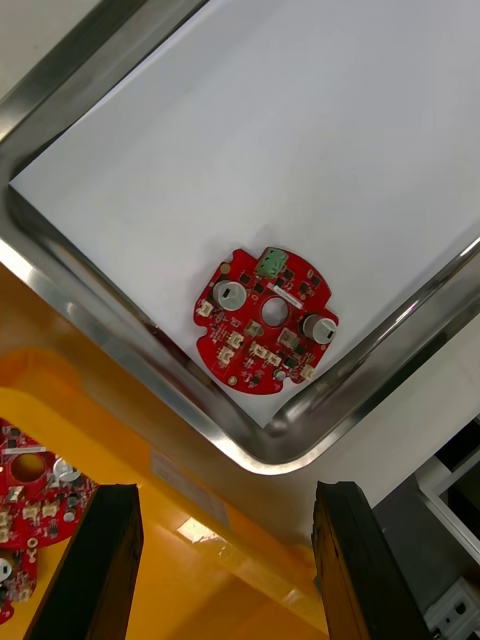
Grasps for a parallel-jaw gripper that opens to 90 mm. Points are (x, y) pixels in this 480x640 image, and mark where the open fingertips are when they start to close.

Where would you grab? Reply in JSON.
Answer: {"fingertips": [[248, 404], [333, 309]]}

